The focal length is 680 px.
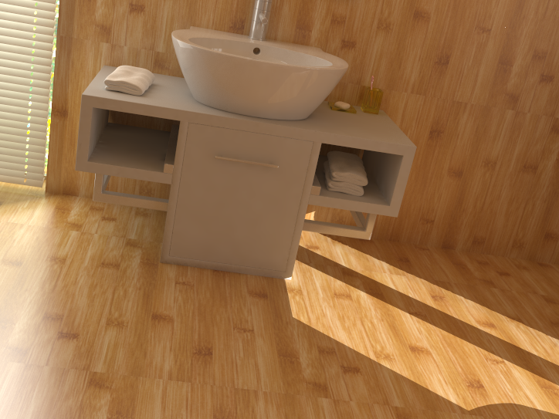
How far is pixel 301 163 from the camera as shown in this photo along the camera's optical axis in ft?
7.71

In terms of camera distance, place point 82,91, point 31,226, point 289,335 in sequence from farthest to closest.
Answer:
point 82,91 → point 31,226 → point 289,335

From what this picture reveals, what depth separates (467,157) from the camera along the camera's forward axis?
2.94m

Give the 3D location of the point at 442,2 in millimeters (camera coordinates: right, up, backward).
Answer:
(632, 803, -2674)

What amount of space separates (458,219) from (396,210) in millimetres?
702

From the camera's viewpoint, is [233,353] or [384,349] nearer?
[233,353]

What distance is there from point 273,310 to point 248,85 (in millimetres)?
751

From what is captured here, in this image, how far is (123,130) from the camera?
8.78ft

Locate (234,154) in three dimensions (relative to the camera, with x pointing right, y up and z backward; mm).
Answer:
(-154, 186, -2313)

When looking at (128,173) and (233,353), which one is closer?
(233,353)

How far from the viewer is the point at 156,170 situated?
2.33 metres

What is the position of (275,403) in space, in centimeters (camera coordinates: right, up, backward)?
(-1, -52, -184)

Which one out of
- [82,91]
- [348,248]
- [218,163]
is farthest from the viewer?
[348,248]

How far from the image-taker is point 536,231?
10.2ft

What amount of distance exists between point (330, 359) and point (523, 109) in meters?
1.45

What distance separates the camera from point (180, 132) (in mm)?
2266

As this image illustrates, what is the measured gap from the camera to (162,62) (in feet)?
8.73

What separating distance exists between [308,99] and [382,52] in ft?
1.87

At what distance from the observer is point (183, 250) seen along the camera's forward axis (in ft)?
7.99

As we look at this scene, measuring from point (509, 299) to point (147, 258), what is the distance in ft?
4.65

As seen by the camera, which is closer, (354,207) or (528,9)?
(354,207)

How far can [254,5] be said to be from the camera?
261cm

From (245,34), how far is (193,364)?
52.6 inches
